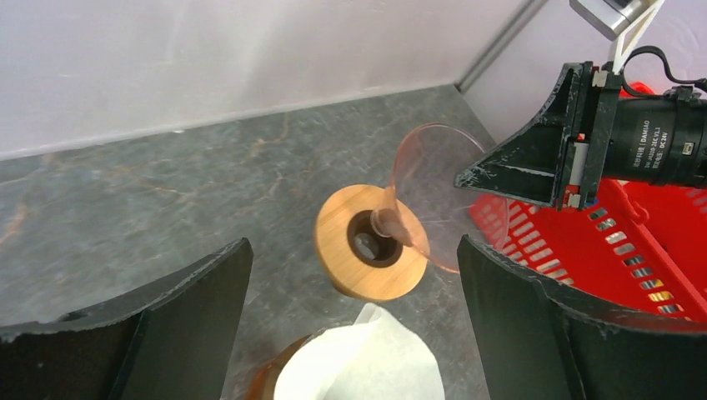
The arm's lateral step to align the jaws with the round wooden collar at <378, 278> is 20 millimeters to the right.
In the gripper's forward direction, the gap from the tips to the round wooden collar at <378, 278> measures 77 millimeters.
